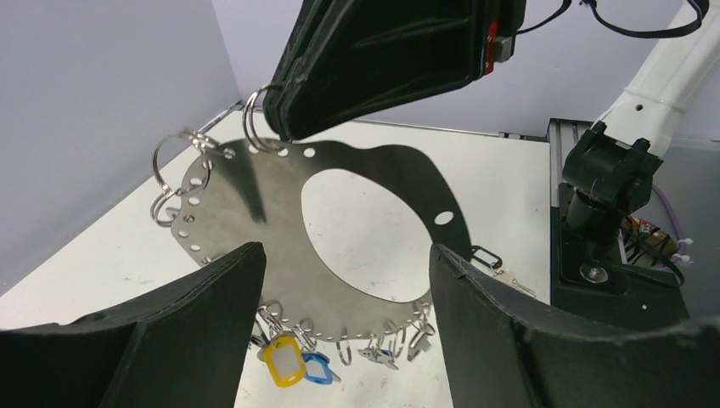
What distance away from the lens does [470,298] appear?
0.310ft

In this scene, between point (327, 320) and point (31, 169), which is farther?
point (31, 169)

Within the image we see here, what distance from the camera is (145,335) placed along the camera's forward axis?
0.224 feet

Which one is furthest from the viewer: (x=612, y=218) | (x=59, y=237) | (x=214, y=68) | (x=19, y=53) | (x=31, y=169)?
(x=214, y=68)

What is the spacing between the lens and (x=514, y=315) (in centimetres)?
7.6

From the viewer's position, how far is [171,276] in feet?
1.671

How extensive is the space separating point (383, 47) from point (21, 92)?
0.647 m

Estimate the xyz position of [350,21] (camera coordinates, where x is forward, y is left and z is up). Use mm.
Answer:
(117, 2, 60)

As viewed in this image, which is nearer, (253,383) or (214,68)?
(253,383)

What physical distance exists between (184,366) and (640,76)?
1.586 ft

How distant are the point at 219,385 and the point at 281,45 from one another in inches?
33.19

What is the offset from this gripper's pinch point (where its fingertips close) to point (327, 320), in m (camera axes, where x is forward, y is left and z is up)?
(0.042, 0.011, -0.042)

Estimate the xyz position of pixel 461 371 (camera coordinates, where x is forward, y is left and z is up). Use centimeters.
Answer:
(10.3, -2.9, -4.6)

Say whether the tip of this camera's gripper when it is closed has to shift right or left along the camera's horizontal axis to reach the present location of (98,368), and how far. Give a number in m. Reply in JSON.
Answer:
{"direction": "left", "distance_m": 0.035}

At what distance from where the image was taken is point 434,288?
140 mm

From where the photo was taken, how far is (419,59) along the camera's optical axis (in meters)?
0.140

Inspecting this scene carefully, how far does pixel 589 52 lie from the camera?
0.616m

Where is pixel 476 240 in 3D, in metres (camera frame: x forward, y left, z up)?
(0.511, -0.166, -0.045)

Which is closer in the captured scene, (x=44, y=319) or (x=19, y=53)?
(x=44, y=319)

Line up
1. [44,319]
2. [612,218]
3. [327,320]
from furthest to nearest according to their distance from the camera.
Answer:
[44,319], [612,218], [327,320]

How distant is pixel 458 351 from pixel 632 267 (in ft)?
1.512

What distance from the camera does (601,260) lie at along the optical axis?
455 millimetres

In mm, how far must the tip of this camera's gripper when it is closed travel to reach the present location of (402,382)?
281

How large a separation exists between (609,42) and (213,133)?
2.534ft

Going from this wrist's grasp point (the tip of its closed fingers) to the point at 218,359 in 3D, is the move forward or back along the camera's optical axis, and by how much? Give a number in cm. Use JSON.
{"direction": "back", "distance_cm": 4.6}

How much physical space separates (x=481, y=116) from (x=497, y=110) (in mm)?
32

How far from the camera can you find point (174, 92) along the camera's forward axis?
30.46 inches
